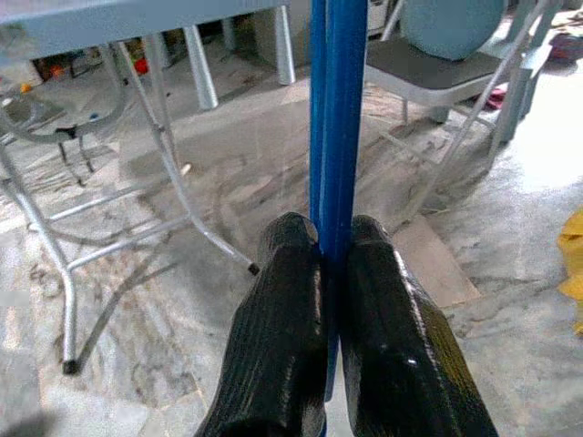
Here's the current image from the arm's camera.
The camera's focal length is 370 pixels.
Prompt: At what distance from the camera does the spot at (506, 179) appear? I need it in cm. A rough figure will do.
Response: 123 cm

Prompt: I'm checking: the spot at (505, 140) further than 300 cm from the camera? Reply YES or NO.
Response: NO

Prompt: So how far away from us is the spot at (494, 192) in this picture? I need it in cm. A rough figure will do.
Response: 119 cm

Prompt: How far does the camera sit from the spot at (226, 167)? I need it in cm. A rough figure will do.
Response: 133 cm

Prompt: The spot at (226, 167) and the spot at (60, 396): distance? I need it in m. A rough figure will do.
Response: 0.82 m

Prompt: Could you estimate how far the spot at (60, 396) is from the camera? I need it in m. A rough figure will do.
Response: 0.80 m

